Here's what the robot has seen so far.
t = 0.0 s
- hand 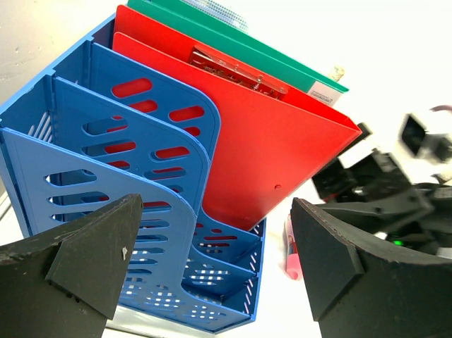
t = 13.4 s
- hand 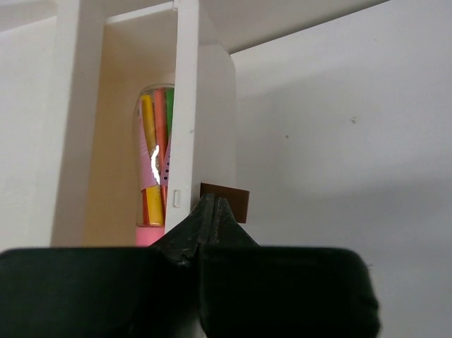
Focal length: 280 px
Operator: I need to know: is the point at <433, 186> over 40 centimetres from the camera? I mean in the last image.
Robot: no
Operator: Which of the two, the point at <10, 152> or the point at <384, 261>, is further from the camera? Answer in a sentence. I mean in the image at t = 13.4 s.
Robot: My answer is the point at <384, 261>.
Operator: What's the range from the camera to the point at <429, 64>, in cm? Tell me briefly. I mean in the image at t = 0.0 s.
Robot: About 72.2 centimetres.
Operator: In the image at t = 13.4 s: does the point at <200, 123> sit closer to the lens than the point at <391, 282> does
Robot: yes
